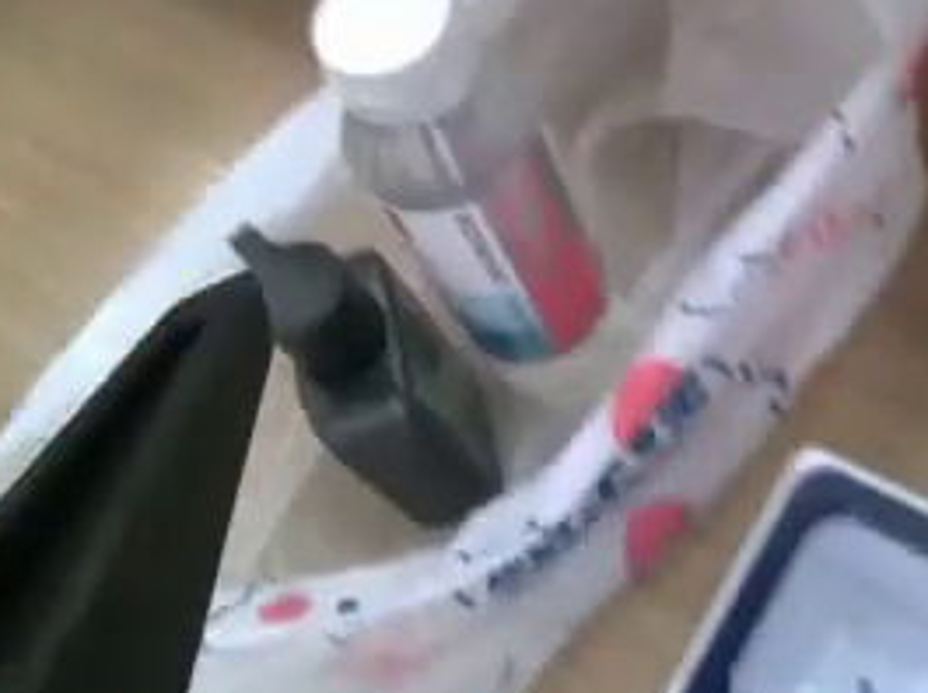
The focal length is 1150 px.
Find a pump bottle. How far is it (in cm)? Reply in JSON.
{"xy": [365, 386], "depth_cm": 36.6}
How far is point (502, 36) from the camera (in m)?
0.378
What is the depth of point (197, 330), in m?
0.113
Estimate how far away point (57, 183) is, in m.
0.523
